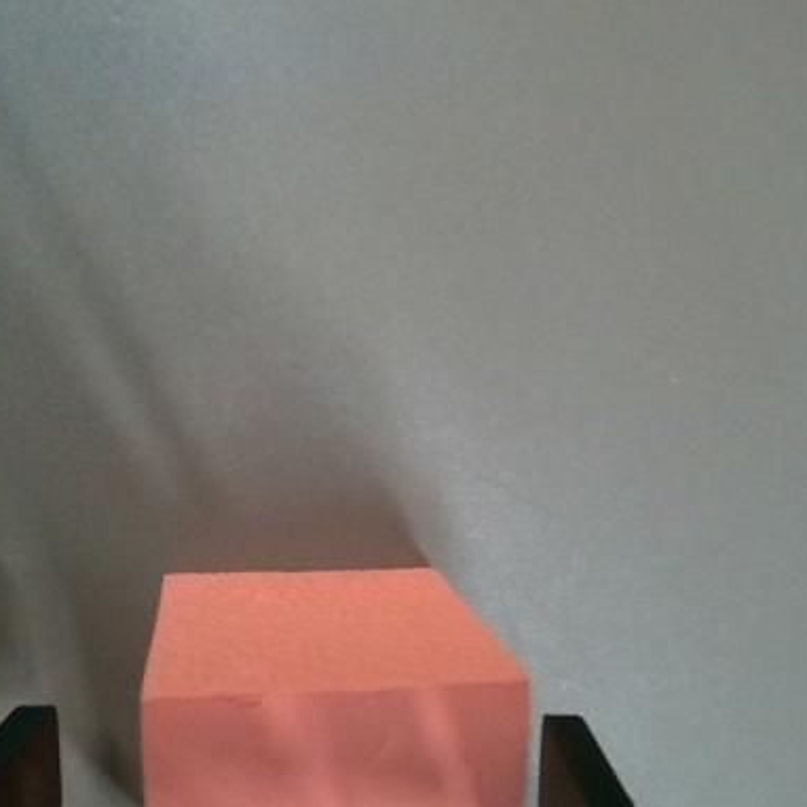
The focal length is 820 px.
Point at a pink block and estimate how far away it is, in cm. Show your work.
Location: (339, 712)
Endpoints: (144, 756), (524, 756)
Size in pixels = 524 - 144 = 380 px
Physical size ≈ 5.5 cm
Depth = focal length × physical size / size in pixels = 820 × 5.5 / 380 = 11.9 cm
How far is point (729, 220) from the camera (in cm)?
18.2
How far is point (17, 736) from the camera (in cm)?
12.6
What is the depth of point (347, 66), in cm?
16.4
